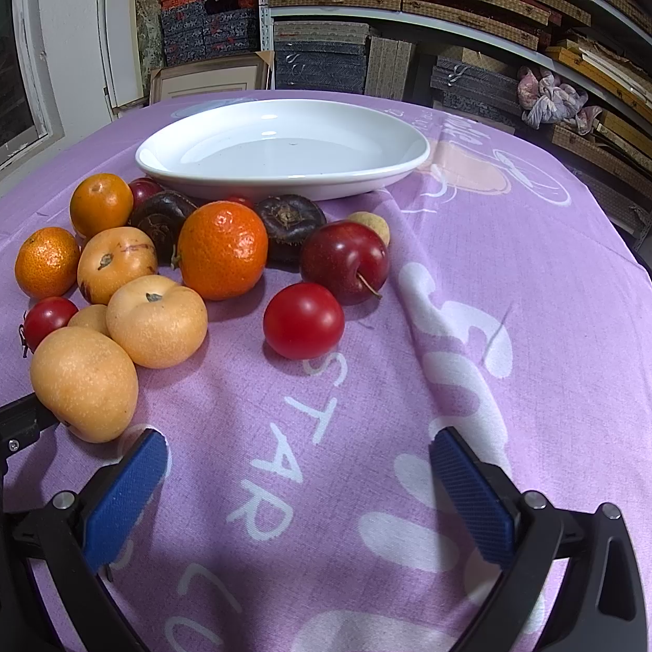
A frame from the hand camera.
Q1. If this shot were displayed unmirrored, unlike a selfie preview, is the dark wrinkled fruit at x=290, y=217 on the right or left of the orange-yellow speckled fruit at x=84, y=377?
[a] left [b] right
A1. [b]

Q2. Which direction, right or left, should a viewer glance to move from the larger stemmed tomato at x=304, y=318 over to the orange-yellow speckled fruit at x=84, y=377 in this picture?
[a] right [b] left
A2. [b]

